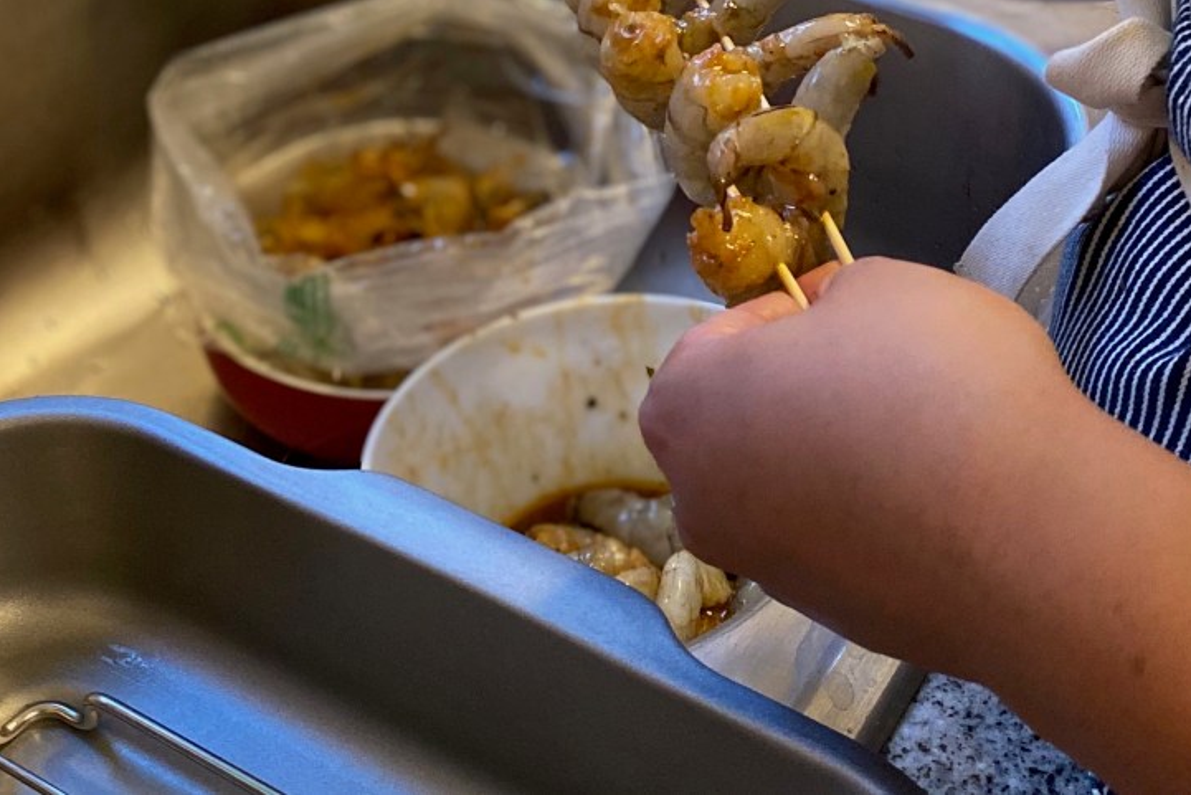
<question>What would you say the width of the plastic bag at [375, 96] is?</question>
<answer>0.216 meters.</answer>
<question>Okay, the marinated shrimp at [754, 80] versus the plastic bag at [375, 96]: which one's closer to the camera?</question>
<answer>The marinated shrimp.</answer>
<question>Guess the length of the marinated shrimp at [754, 80].</question>
<answer>0.074 meters.</answer>
<question>How far back from the lens is the apron tie at [1092, 66]?</question>
<answer>0.792 meters.</answer>
